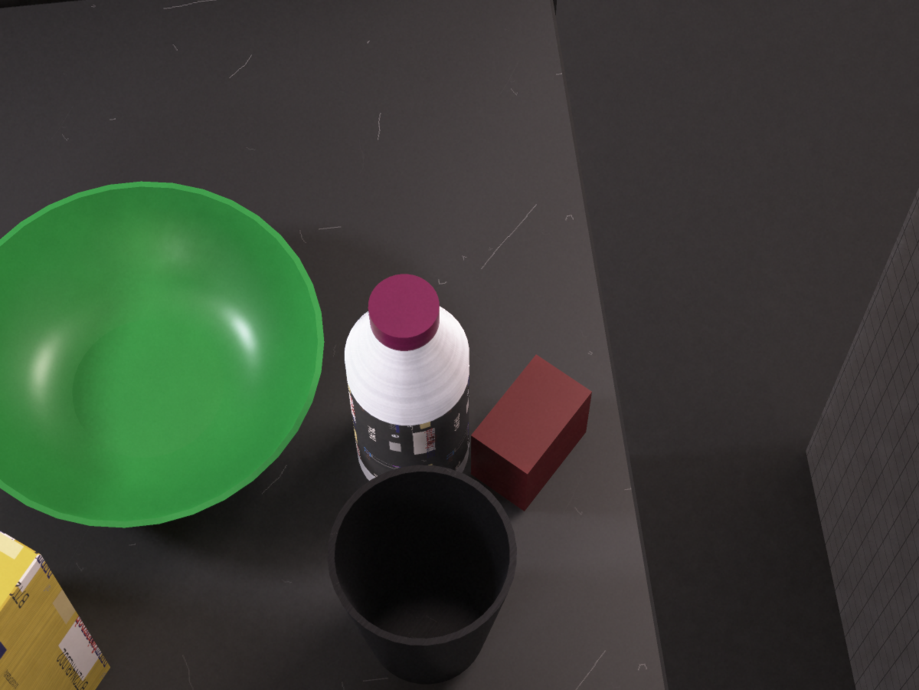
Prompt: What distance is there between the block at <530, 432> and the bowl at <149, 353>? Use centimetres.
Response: ~20.5 cm

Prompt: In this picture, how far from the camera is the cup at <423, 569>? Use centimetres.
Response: ~90.6 cm

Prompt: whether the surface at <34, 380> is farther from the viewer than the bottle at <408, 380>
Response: yes

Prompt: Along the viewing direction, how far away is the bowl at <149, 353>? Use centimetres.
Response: ~96.0 cm

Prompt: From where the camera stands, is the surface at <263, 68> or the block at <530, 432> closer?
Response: the block at <530, 432>

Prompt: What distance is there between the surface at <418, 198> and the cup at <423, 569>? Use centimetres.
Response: ~20.7 cm

